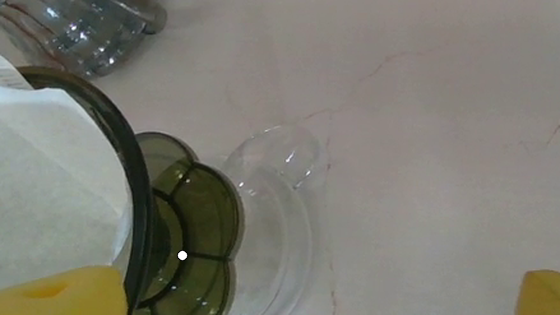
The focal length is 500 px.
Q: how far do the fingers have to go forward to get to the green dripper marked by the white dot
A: 8.6cm
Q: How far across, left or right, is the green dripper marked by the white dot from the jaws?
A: 5.5cm left
